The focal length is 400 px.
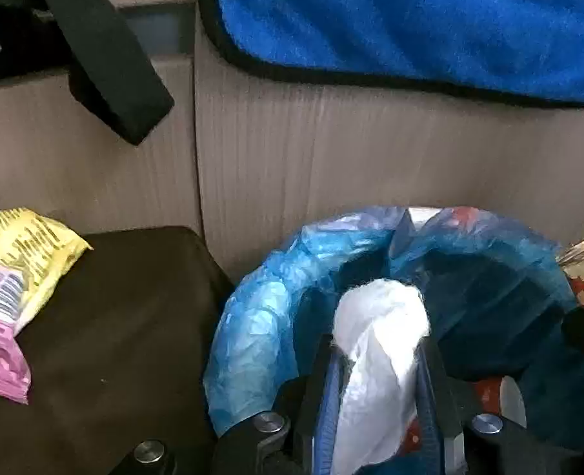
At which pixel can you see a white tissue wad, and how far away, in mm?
[381, 355], 96 mm

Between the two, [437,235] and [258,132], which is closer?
[258,132]

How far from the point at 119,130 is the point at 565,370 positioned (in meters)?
0.280

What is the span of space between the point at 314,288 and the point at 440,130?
12.0 cm

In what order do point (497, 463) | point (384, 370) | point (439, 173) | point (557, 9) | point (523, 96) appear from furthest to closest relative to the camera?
point (439, 173) → point (523, 96) → point (557, 9) → point (384, 370) → point (497, 463)

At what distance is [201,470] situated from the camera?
0.069 meters

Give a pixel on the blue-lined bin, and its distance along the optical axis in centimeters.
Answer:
[259, 323], 18.2 centimeters

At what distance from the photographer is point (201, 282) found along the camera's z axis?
21.3 centimetres

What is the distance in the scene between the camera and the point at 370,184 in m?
0.242

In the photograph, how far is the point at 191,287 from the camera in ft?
0.677

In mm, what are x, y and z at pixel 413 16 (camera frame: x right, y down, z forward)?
(51, -103, 157)

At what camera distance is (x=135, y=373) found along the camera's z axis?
0.540 feet

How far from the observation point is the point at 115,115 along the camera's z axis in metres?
0.151

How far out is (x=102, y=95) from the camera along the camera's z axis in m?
0.141

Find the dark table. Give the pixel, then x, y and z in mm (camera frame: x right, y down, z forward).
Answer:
(117, 323), at (-89, 41, 183)

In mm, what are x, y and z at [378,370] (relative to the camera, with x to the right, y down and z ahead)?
(21, 34, 96)

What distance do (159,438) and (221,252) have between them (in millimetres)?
133

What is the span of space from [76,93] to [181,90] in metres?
0.052

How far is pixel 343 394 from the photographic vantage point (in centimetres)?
9.7

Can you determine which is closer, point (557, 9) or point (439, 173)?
point (557, 9)
